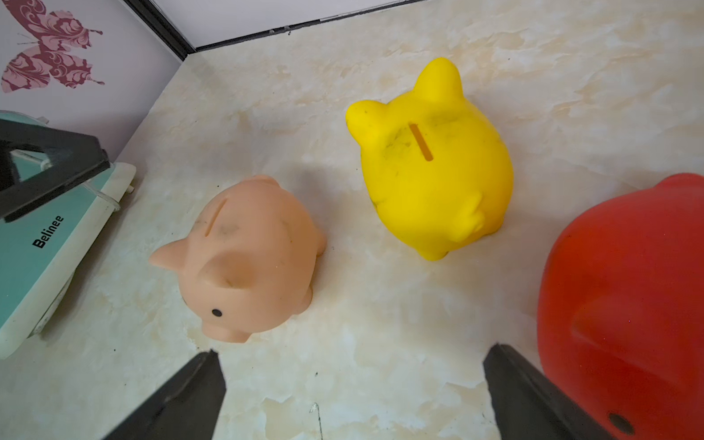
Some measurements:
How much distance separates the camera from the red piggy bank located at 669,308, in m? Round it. 0.11
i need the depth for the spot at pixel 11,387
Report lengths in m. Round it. 0.41
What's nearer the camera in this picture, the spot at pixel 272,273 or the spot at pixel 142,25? spot at pixel 272,273
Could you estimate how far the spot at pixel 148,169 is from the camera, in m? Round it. 0.52
